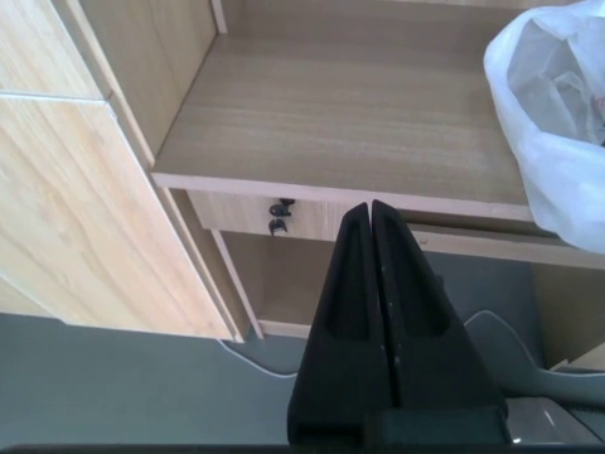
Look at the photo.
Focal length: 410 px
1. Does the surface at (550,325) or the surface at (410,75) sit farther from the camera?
The surface at (550,325)
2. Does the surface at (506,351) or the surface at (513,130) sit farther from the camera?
The surface at (506,351)
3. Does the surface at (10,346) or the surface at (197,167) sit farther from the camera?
The surface at (10,346)
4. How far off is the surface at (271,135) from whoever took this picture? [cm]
Approximately 54.7 cm
